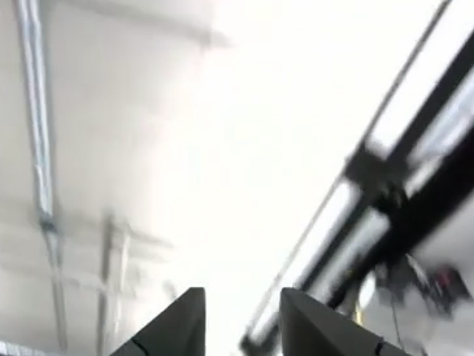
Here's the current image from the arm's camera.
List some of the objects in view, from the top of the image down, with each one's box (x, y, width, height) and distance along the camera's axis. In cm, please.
1. silver metal pipe: [16, 0, 53, 353], 242.0 cm
2. silver metal pipe: [110, 229, 21, 109], 235.5 cm
3. black stage light: [421, 264, 52, 56], 174.5 cm

